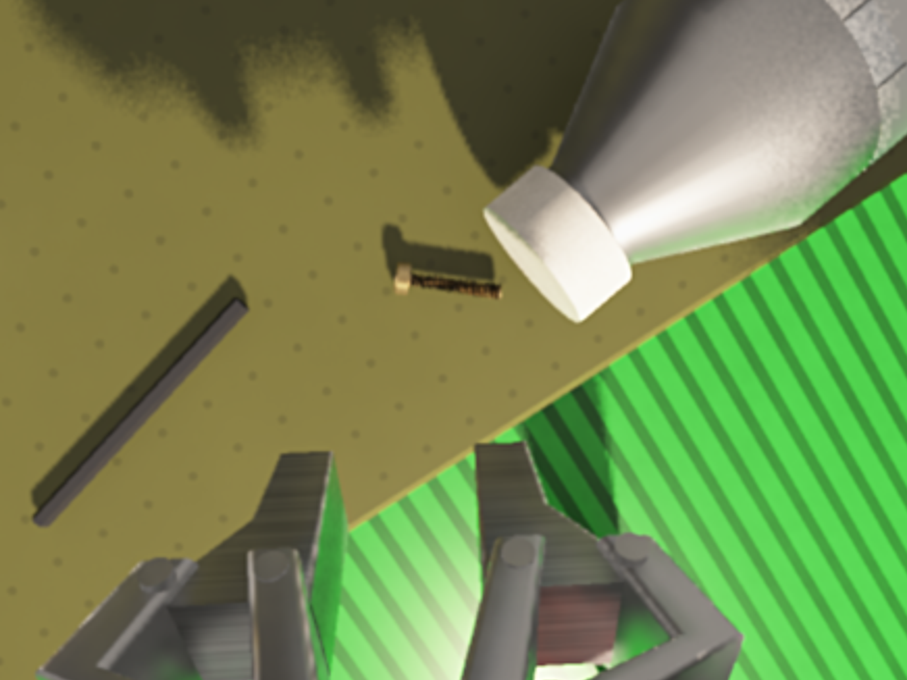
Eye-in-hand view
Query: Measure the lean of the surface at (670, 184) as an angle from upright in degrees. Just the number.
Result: 61
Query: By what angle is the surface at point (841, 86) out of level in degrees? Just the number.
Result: 16
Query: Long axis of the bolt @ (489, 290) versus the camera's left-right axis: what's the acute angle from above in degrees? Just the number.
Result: 8
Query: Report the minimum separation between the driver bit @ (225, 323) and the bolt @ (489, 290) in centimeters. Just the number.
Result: 3
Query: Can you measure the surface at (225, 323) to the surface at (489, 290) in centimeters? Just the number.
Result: 6
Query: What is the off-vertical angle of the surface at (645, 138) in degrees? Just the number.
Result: 57
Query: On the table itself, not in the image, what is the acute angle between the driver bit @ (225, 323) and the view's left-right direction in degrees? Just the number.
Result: 47
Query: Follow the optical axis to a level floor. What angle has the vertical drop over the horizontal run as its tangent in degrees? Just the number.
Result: 84
